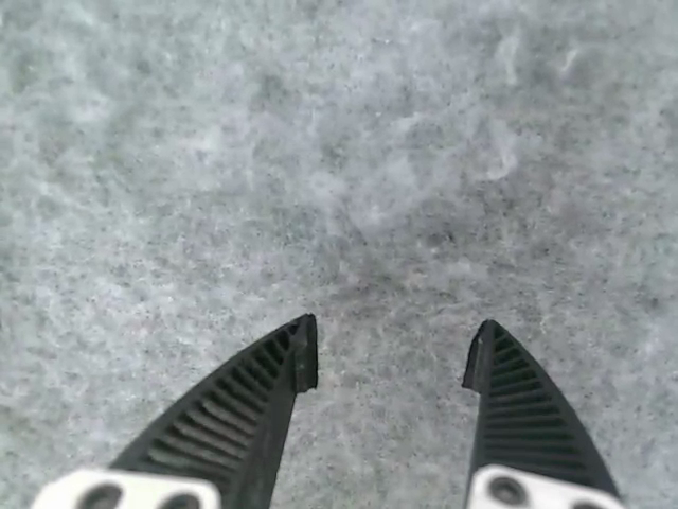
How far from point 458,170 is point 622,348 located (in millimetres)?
75

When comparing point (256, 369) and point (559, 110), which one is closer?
point (256, 369)

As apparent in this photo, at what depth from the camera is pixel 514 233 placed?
5.64 inches

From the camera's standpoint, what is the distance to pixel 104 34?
0.13 metres

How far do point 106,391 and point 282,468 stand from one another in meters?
0.06

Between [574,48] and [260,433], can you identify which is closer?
[260,433]

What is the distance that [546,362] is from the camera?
14.8 cm

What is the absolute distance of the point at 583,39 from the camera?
0.14 meters

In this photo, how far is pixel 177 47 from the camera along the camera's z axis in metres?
0.13

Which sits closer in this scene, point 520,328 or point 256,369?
point 256,369

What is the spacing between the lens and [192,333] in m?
0.14

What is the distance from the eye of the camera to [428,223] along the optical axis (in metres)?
0.14

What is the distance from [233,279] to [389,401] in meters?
0.06

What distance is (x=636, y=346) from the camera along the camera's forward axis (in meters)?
0.15

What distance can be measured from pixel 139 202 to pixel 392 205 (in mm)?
73

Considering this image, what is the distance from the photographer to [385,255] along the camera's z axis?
0.14 meters

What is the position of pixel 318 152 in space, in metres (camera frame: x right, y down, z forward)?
(-0.004, -0.028, 0.138)

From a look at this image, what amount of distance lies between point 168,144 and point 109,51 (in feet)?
0.10

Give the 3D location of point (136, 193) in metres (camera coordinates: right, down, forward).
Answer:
(-0.056, -0.016, 0.138)

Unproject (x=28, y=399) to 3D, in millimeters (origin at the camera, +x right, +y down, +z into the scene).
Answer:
(-91, 45, 143)

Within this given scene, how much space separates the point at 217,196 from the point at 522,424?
0.10 meters
